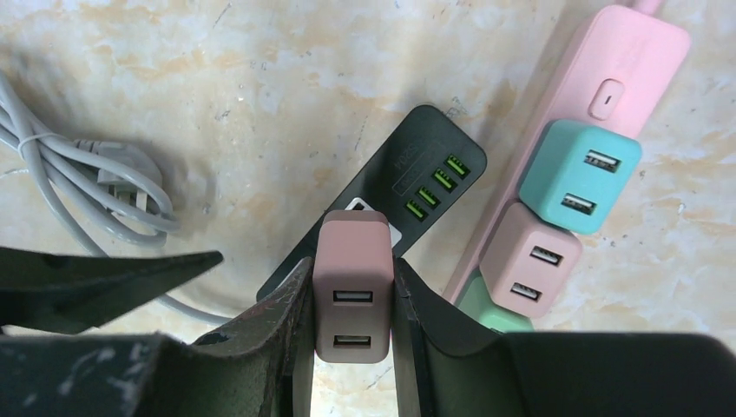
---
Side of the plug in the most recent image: right.
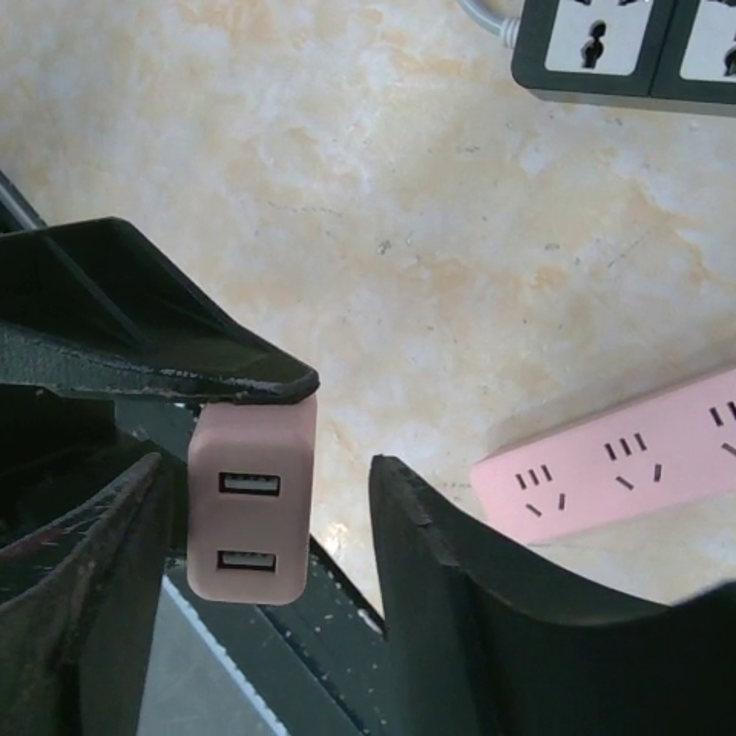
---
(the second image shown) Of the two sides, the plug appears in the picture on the left.
